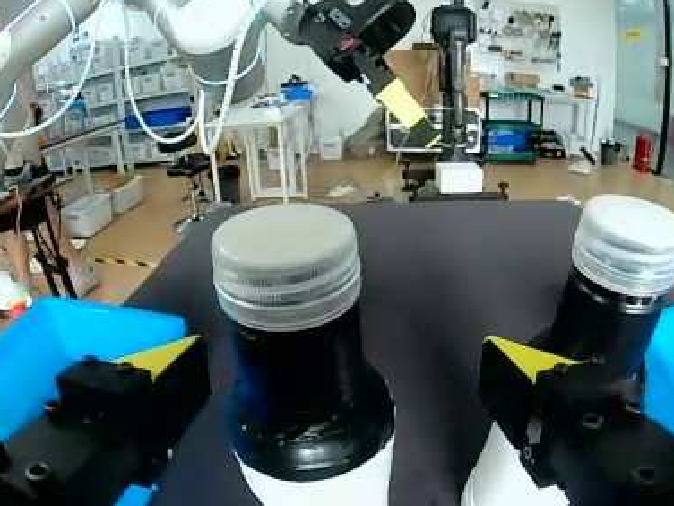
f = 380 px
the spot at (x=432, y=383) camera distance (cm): 30
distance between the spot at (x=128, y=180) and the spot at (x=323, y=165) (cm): 192
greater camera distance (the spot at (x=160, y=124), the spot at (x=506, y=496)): spot at (x=160, y=124)
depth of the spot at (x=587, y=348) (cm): 10
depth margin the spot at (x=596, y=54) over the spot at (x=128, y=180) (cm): 53
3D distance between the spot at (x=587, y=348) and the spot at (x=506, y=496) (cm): 9
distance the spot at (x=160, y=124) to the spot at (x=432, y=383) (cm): 449
